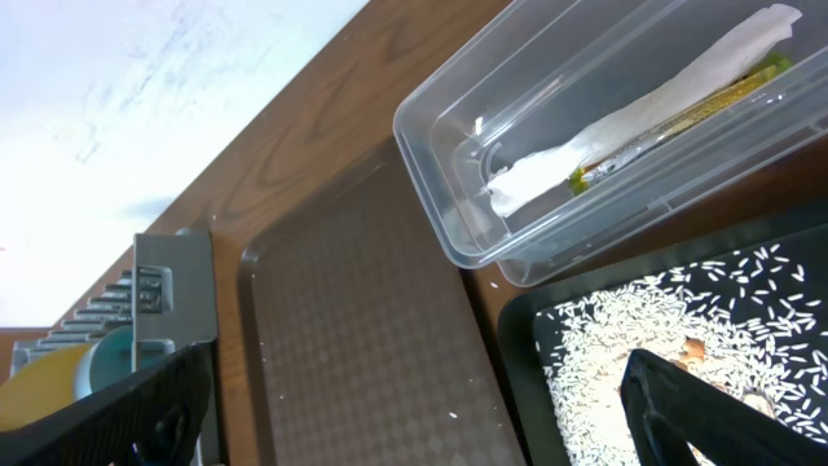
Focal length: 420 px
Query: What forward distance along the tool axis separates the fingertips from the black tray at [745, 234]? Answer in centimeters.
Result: About 14.9 centimeters, forward only.
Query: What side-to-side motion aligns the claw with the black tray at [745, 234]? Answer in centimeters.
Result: It comes to 19.4 centimeters to the right.
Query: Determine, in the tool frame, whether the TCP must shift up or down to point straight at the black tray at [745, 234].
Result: Move the gripper down.
